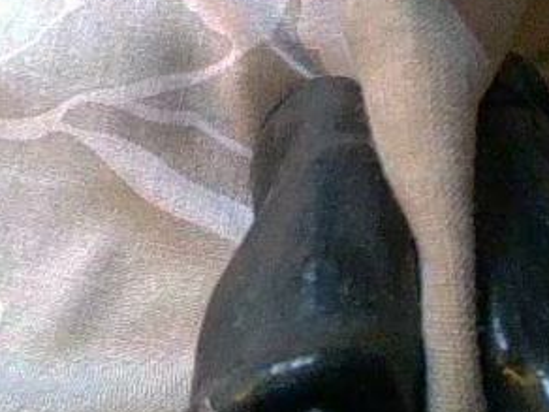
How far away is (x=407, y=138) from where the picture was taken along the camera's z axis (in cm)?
6.1

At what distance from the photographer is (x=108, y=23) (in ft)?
0.327

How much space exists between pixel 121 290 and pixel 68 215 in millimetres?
12

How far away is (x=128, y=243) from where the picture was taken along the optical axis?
9.7 centimetres

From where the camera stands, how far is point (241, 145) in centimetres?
9.4

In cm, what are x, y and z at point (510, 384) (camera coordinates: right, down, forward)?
(1.7, 1.3, 5.4)

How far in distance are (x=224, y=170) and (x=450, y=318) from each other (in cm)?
4.5

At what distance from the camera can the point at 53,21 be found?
101mm

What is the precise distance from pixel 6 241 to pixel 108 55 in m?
0.026

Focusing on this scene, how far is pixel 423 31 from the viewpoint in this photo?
0.062 meters

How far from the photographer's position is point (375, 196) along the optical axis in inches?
2.38

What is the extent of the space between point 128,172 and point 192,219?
10 millimetres

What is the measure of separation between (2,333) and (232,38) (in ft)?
0.149

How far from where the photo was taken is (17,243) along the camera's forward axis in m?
0.099

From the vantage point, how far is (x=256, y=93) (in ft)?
0.306

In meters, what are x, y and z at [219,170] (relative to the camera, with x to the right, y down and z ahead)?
(-0.007, -0.004, 0.095)

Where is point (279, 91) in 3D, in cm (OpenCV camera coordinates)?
(0.1, -1.4, 9.1)

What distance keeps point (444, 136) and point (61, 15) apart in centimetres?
6.1
